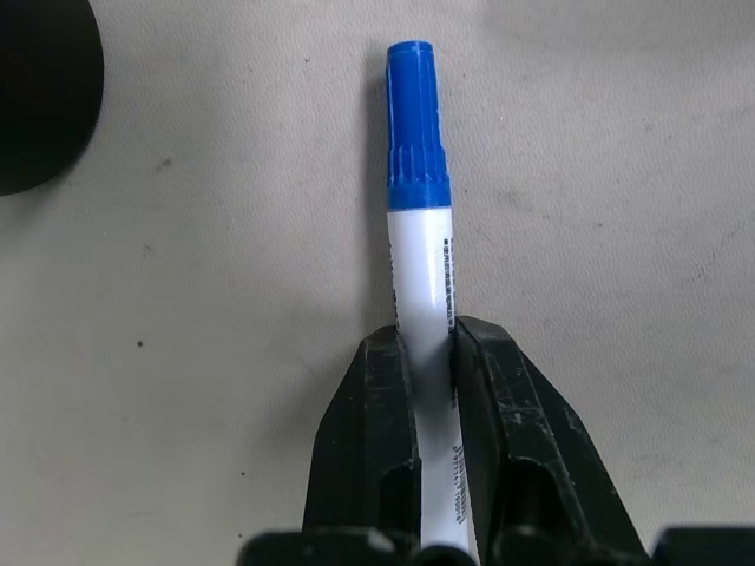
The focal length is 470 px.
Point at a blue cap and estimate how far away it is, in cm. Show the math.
Location: (418, 173)
Edge pixels: (417, 41), (418, 207)
Apparent span = sqrt((418 - 417)**2 + (207 - 41)**2) = 166 px
True span ~ 3.3 cm
Distance = focal length * true span / apparent span = 470 * 3.3 / 166 = 9.3 cm
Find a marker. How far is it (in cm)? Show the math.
Location: (420, 226)
Edge pixels: (395, 298), (453, 295)
Apparent span = sqrt((453 - 395)**2 + (298 - 295)**2) = 58 px
True span ~ 1.2 cm
Distance = focal length * true span / apparent span = 470 * 1.2 / 58 = 9.7 cm
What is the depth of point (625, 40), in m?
0.098
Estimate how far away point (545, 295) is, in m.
0.108
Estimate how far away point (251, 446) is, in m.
0.117
